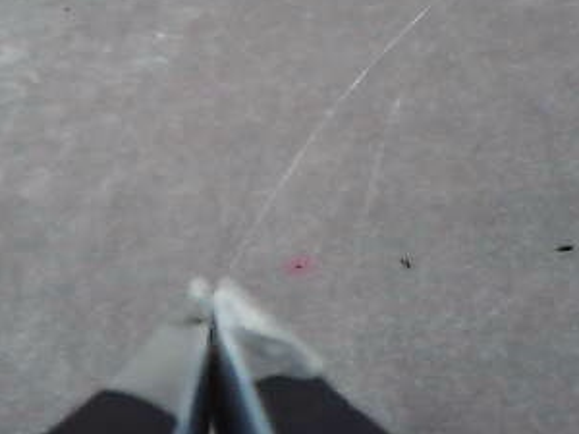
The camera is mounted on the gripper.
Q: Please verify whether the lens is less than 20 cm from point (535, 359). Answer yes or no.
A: no
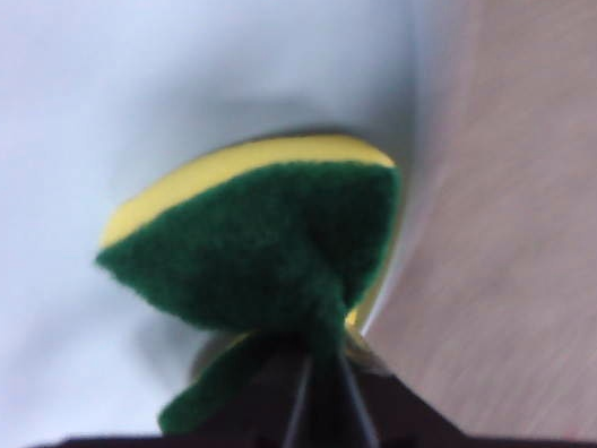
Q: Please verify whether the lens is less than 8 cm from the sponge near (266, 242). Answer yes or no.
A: no
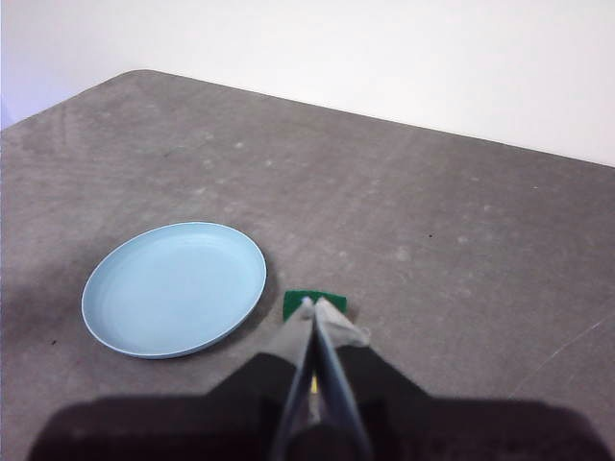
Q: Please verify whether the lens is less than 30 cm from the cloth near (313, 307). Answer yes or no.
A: yes
